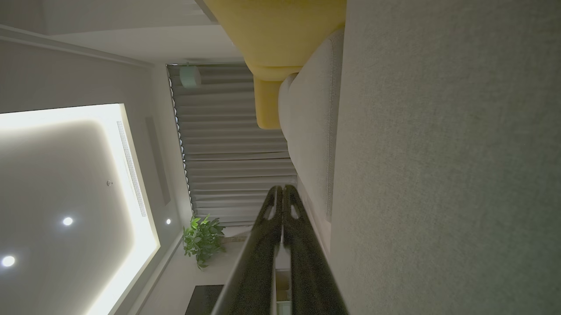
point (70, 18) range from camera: 1.5 metres
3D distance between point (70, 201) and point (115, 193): 0.6 metres
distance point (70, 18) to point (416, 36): 2.4 metres
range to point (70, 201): 2.2 metres
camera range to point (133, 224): 3.1 metres
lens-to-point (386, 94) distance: 0.2 metres
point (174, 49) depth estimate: 2.3 metres
